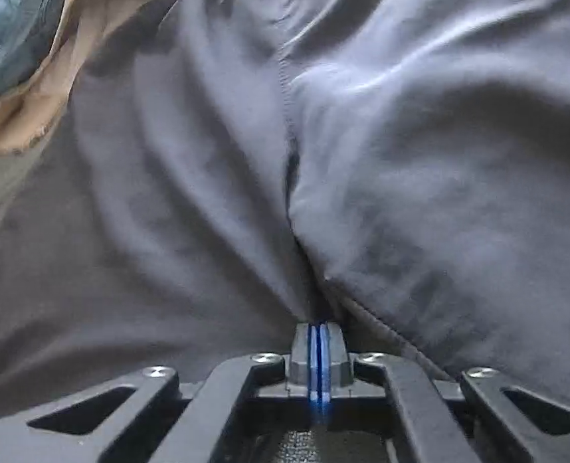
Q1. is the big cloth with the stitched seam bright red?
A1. No, it's dark grey.

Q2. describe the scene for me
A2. A close-up of dark grey fabric with soft folds and a stitched seam fills most of the view. The gripper sits at the bottom edge with its fingers near the cloth. Some tan and bluish material shows in the top left corner.

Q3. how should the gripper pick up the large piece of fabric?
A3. Pinch a raised fold gently and lift slowly so it doesn't snag or drag other cloth along.

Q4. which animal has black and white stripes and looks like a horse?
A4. A zebra.

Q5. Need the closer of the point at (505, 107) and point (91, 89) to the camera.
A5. The point at (505, 107)

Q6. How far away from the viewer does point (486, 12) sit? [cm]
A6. Approx. 17.1 cm

